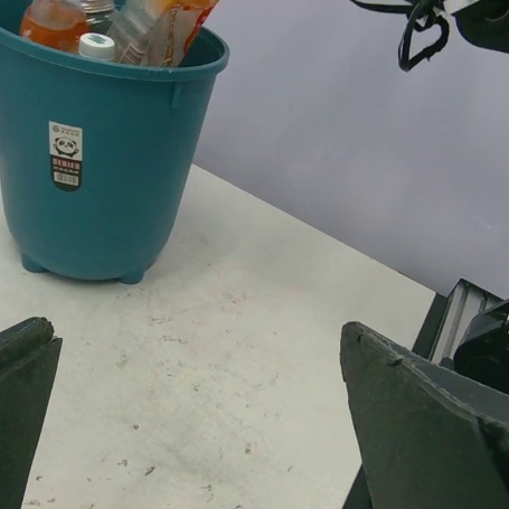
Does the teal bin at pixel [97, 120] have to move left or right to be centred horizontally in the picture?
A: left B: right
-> B
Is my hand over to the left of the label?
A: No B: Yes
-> A
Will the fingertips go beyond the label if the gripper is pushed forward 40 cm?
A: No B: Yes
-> B
